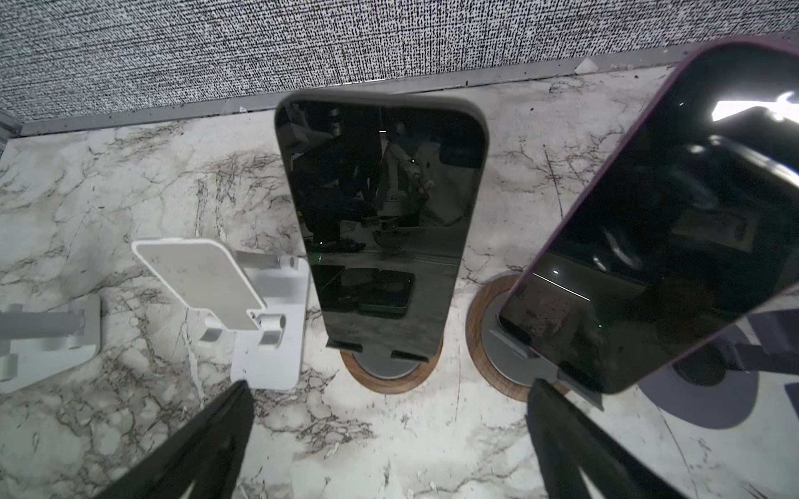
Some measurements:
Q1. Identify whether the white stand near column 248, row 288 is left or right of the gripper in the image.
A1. left

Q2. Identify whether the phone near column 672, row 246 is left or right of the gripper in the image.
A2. right

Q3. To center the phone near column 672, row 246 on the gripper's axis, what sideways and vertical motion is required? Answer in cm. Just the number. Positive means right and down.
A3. (11.6, -3.4)

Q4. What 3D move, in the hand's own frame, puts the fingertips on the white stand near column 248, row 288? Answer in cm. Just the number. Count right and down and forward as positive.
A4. (-8.9, 2.1, 8.9)

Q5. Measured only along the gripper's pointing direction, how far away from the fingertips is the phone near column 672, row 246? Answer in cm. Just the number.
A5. 3.6

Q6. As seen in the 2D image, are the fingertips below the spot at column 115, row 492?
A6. no

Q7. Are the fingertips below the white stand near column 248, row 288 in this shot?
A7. yes

